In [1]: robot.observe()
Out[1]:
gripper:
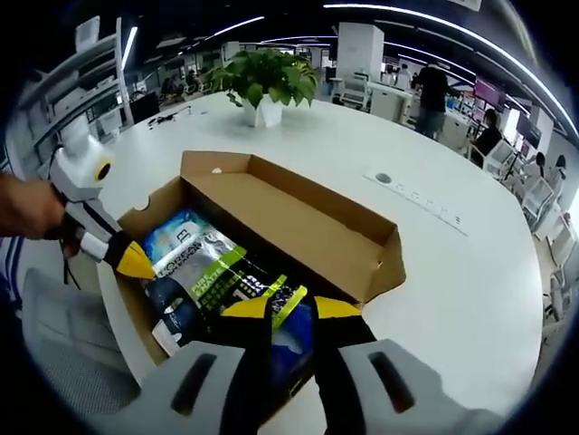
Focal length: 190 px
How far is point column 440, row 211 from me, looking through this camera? 33.0 cm
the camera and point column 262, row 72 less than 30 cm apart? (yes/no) no
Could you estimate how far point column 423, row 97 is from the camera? 166.8 cm
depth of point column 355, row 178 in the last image 40.2 cm
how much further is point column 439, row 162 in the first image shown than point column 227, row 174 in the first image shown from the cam 17.8 cm
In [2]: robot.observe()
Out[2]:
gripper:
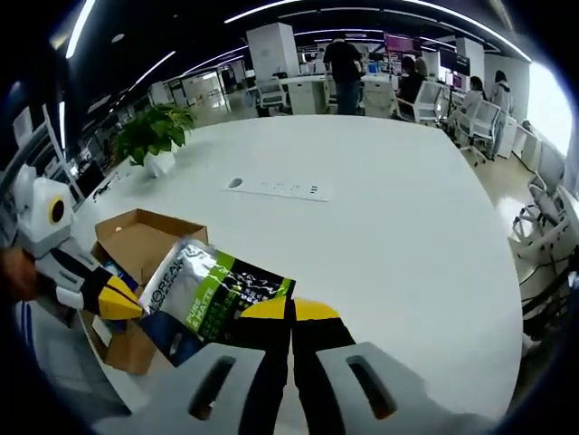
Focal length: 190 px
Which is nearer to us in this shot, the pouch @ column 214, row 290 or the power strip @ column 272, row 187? the pouch
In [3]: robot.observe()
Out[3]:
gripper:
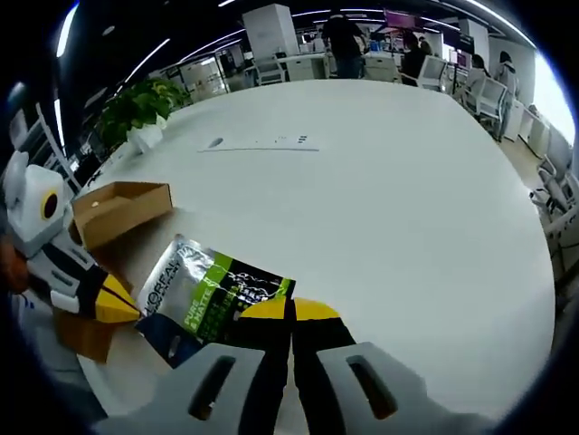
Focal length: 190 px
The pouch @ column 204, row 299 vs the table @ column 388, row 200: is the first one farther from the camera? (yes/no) no
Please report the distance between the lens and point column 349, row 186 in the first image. 38.2 cm
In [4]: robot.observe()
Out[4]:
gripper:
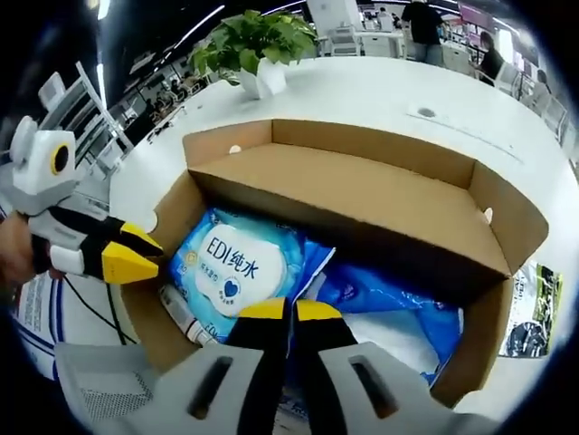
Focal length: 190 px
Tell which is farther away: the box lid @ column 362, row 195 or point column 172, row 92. point column 172, row 92
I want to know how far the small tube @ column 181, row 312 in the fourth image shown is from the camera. 15.5 cm
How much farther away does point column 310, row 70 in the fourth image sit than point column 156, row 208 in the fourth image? 43.1 cm
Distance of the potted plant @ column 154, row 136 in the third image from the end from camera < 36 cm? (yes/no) no
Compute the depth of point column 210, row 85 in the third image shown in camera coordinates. 472.3 cm
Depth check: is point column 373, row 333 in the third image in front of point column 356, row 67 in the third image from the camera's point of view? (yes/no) yes
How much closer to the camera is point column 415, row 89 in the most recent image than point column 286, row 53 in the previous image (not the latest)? 334.0 cm
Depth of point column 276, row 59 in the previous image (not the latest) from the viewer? 229.9 cm
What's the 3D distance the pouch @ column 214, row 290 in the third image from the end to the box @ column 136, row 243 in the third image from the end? 32.8 cm
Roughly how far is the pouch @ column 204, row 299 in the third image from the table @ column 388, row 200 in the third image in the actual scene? 21.2 cm
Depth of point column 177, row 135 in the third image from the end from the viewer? 58.3 cm
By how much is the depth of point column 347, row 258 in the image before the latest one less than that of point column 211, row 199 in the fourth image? 4.9 cm
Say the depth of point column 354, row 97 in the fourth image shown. 36.3 cm
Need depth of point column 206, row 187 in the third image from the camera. 28.7 cm
